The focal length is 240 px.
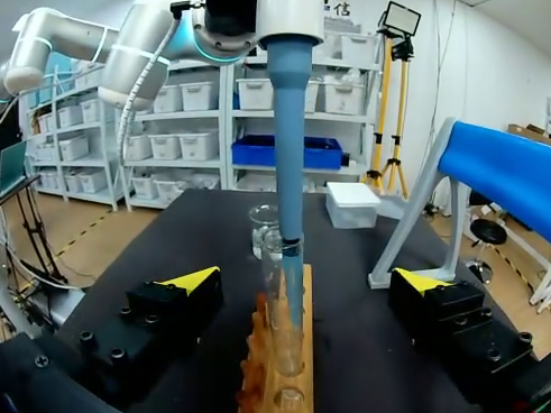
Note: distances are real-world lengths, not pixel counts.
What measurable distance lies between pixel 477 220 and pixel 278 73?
189.0 centimetres

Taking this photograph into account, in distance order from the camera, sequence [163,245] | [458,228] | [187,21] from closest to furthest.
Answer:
[187,21]
[458,228]
[163,245]

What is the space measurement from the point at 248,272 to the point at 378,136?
1530 millimetres

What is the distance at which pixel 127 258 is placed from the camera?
0.395 meters

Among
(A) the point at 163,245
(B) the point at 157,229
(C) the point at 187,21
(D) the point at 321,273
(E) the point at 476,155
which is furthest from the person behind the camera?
(B) the point at 157,229

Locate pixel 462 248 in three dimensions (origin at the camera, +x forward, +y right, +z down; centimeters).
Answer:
(154.1, 157.9, 40.4)

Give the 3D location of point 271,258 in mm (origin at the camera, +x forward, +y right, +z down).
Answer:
(112, -2, 25)

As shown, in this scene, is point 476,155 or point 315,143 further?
point 315,143

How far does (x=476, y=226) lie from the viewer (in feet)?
3.981

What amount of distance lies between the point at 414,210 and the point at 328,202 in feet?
1.004

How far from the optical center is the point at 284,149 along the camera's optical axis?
0.086 metres

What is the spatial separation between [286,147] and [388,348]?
0.931 ft

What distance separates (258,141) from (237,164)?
1.400 ft

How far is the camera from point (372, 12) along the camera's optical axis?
161.2 cm

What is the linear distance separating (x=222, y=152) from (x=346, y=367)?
1808mm

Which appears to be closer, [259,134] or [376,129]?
[376,129]

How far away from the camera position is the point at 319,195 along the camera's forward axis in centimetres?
68.9

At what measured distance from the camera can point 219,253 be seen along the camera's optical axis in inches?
17.18

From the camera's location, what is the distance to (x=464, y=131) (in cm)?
20.3

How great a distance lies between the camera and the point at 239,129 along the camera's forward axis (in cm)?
213.4

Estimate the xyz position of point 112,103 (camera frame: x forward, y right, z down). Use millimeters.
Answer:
(238, -222, -127)

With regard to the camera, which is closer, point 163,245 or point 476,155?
point 476,155

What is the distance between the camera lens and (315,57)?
1493 millimetres
